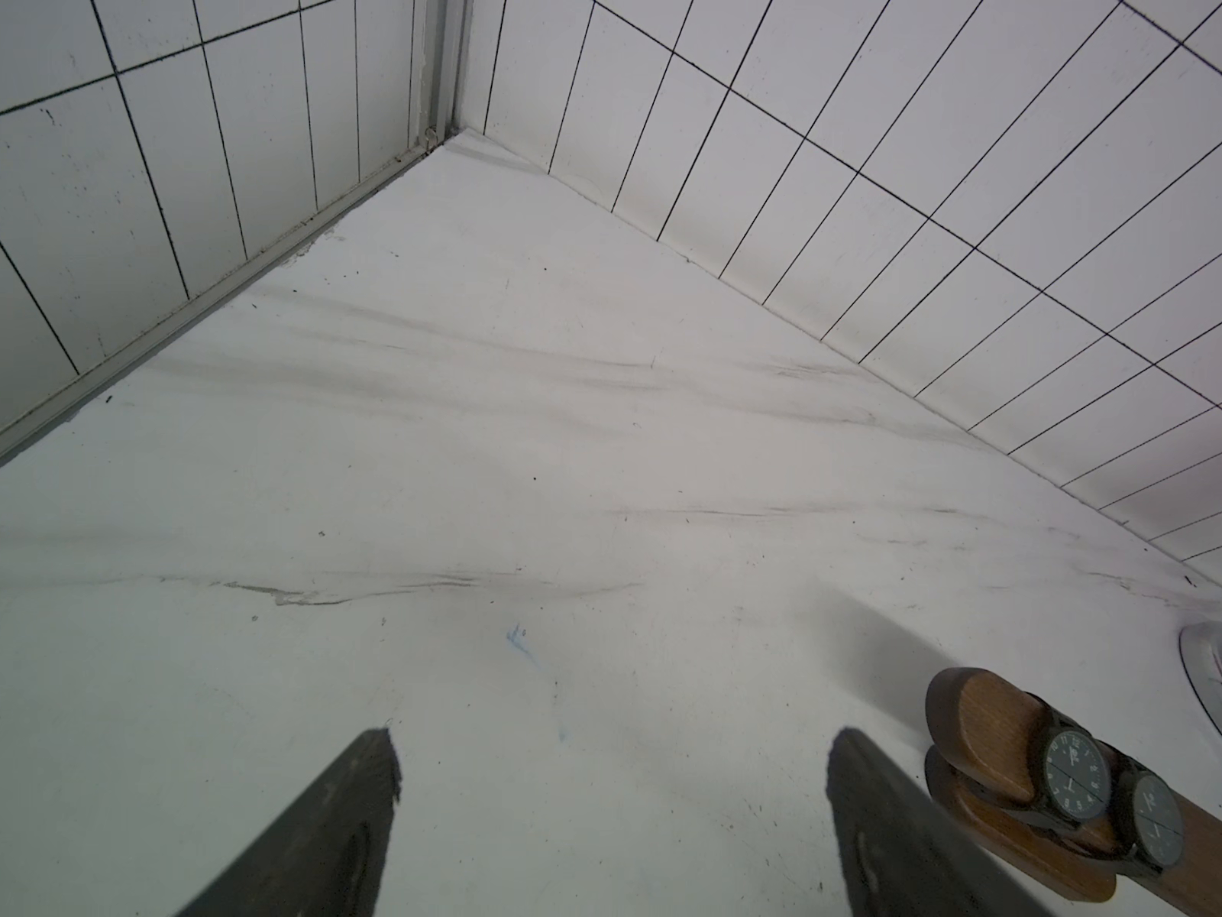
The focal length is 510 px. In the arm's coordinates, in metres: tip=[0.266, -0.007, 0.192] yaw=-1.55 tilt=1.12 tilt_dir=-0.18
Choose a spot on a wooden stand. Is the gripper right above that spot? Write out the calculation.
Wooden stand: at (980, 756)
Where the gripper would land: (447, 804)
Error right in the image ≈ 0.238 m
Error up in the image ≈ 0.020 m
Image right, in the arm's axes = (cos(yaw), sin(yaw)) = (cos(-1.55), sin(-1.55)) = (0.021, -1.000)
Image up, in the arm's axes = (-sin(yaw), cos(yaw)) = (1.000, 0.021)
Move = error right × image right + error up × image up = 0.238 × (0.021, -1.000) + 0.020 × (1.000, 0.021) = (0.025, -0.238) m
New position = tip + move = (0.266, -0.007) + (0.025, -0.238) = (0.291, -0.245) m
Distance to move = √(0.025² + (-0.238)²) = 0.239 m
Lined up (within 0.02 m)? 0.239 ≥ 0.02, so no
